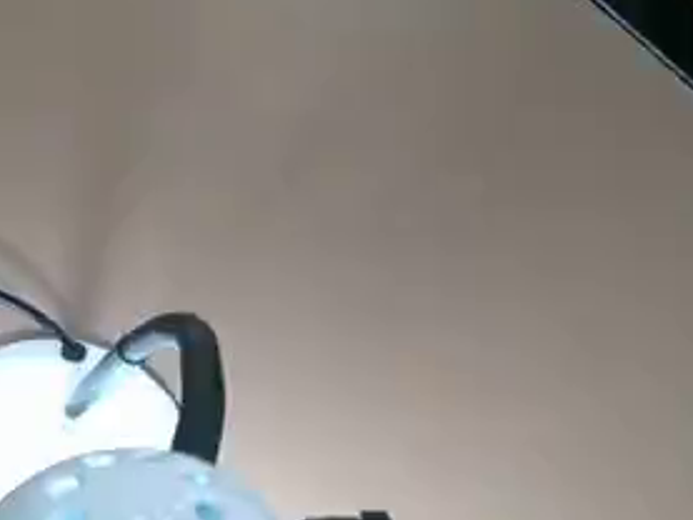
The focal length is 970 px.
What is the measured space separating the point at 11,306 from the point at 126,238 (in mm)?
69

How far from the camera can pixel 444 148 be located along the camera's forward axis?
0.584 m

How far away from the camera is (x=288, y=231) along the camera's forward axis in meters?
0.528

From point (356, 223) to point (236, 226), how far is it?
0.070m

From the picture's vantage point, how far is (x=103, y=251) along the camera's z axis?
1.585ft

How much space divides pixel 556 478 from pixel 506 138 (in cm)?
20.1

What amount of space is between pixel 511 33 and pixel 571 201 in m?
0.114

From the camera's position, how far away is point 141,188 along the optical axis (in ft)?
1.640

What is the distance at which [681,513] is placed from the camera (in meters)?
0.578

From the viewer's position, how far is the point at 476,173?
58.9 cm

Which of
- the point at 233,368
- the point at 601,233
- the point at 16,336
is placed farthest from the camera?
the point at 601,233

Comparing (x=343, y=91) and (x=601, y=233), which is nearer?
(x=343, y=91)

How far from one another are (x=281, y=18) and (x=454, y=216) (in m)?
0.153

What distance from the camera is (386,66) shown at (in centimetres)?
58.5

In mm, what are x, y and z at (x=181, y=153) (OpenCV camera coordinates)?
(-89, -57, 515)

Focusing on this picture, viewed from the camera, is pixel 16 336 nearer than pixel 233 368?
Yes

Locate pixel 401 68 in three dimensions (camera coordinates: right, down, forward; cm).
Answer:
(3.1, -11.5, 58.9)

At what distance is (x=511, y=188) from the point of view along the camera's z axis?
0.596 metres

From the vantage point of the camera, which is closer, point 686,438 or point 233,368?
point 233,368

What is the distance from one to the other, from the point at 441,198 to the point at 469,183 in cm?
2.2

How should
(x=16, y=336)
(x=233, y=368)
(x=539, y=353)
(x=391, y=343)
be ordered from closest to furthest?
(x=16, y=336) < (x=233, y=368) < (x=391, y=343) < (x=539, y=353)

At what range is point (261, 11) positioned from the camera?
22.07 inches

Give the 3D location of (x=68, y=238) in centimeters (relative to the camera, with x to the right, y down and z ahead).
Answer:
(-14.1, -1.1, 47.7)
